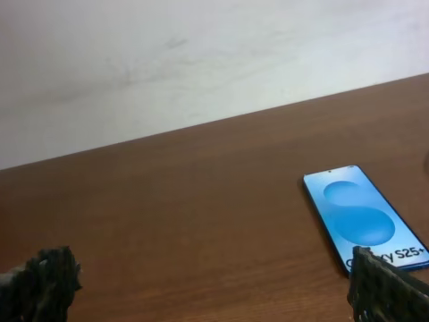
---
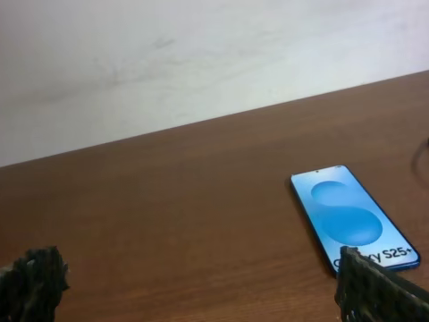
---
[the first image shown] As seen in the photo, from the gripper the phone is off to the right.
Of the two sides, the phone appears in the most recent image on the right.
